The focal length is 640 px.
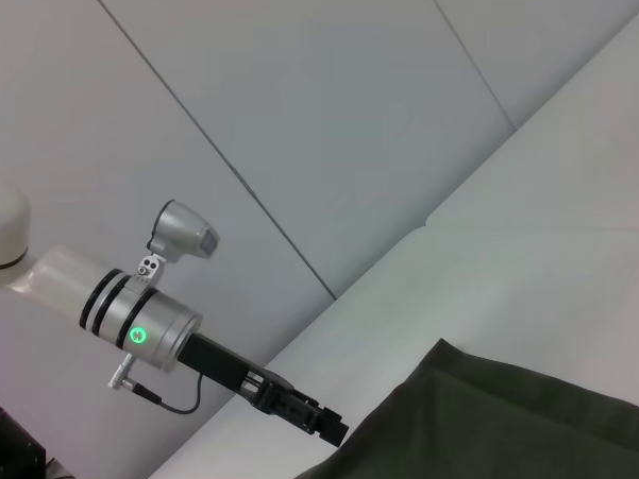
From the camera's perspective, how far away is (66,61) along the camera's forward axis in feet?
2.562

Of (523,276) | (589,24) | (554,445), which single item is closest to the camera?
(554,445)

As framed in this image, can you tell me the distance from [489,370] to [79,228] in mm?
525

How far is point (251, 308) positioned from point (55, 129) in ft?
1.081

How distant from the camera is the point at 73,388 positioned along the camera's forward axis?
2.608ft

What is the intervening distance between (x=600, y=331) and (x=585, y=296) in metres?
0.051

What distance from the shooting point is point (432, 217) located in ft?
2.964

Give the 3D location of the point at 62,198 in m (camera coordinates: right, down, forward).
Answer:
(-0.311, -0.050, 0.789)

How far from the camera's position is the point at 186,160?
0.832 m

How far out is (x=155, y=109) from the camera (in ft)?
2.681

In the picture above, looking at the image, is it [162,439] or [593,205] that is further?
[162,439]

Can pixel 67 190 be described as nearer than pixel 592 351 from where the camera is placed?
No

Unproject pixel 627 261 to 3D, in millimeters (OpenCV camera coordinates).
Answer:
(251, 18, 527)

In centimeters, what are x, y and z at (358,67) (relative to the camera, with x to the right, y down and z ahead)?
(5.5, -24.1, 90.0)

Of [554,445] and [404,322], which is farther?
[404,322]

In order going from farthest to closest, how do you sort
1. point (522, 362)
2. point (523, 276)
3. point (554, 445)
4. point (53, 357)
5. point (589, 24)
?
point (589, 24) > point (53, 357) > point (523, 276) > point (522, 362) > point (554, 445)

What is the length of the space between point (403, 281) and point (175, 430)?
0.351 m

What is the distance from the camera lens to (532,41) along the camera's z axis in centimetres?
98.8

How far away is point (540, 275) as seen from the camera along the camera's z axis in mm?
596

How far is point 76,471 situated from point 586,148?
2.388 feet

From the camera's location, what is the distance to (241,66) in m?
0.848

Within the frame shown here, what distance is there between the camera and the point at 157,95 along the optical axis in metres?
0.817

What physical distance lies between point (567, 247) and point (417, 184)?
1.166 feet
